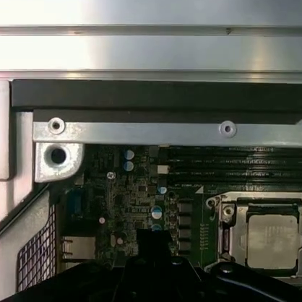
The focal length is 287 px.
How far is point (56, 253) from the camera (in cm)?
20.0
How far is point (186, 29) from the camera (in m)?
0.259
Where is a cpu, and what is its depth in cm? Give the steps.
Location: (274, 239)
Endpoints: (247, 241), (301, 241)
Apparent size = 301 - 247 = 54 px
Physical size ≈ 4.4 cm
Depth = focal length × physical size / apparent size = 287 × 4.4 / 54 = 23.4 cm
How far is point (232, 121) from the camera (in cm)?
8.4
